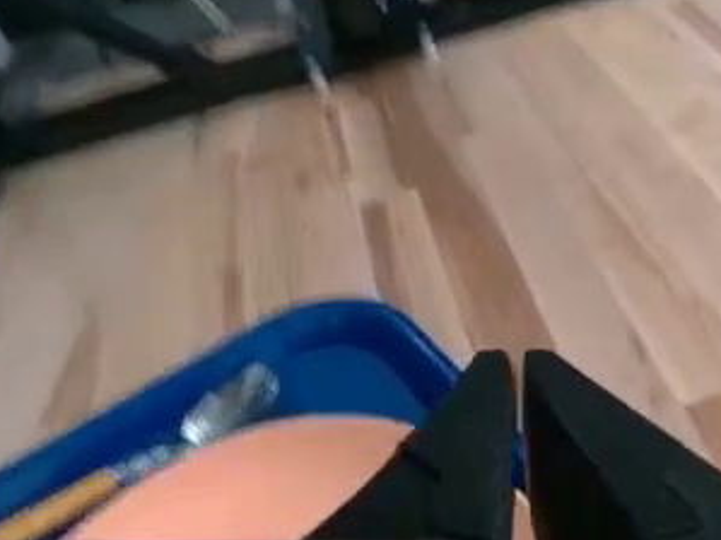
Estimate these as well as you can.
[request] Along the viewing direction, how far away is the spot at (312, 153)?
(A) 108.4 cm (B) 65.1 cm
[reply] B
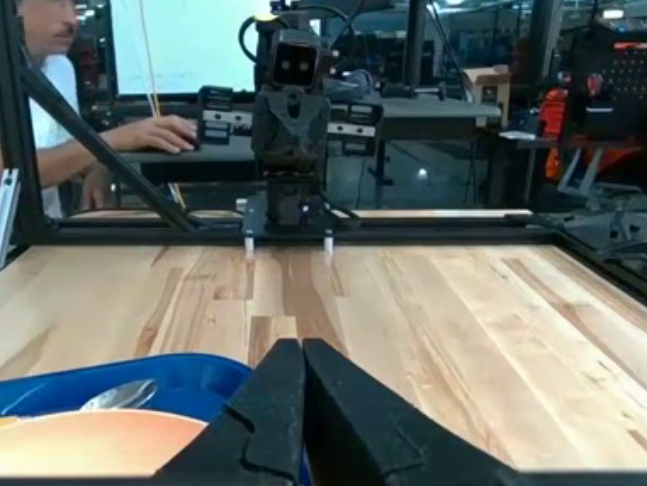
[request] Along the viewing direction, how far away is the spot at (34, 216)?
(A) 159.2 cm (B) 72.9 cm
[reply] B
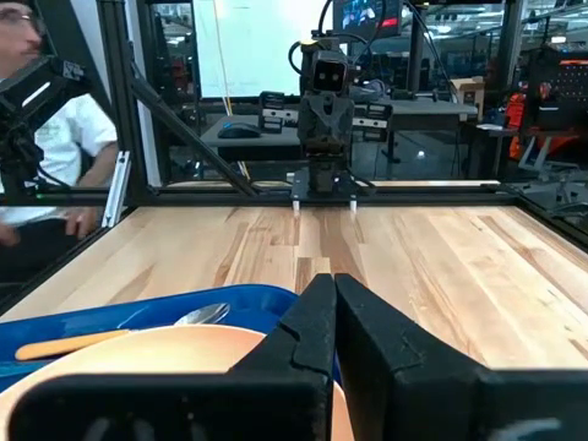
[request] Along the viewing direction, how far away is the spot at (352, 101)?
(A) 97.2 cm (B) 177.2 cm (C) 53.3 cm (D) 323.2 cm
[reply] C
